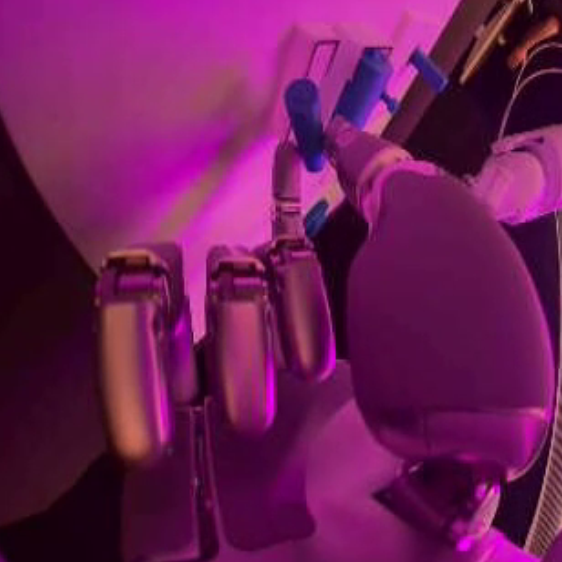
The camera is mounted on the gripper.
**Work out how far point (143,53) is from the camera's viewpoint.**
Approx. 6.0 centimeters.

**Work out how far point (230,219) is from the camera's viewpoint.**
Approx. 18.4 centimeters.

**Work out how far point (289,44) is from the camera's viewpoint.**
Approx. 9.6 centimeters.

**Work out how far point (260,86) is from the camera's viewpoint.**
Approx. 10.7 centimeters.

